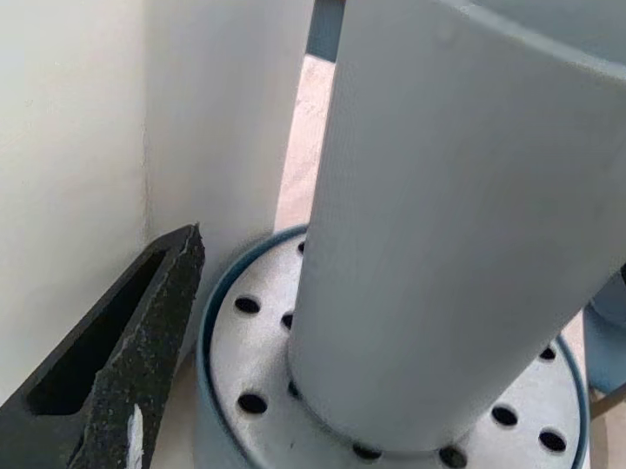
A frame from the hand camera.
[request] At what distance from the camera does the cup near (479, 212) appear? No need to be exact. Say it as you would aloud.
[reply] Four inches
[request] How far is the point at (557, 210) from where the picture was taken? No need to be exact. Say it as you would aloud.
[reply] Four inches
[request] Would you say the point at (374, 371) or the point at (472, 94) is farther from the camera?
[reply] The point at (374, 371)
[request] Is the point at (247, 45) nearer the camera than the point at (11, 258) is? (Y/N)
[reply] N
